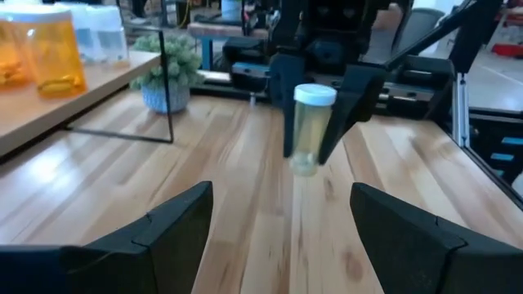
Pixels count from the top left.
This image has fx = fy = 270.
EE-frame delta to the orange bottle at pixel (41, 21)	Left 17 cm, then up 8 cm, then forward 12 cm.
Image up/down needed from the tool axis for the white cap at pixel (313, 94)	Up.
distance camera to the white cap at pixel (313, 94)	16 cm.
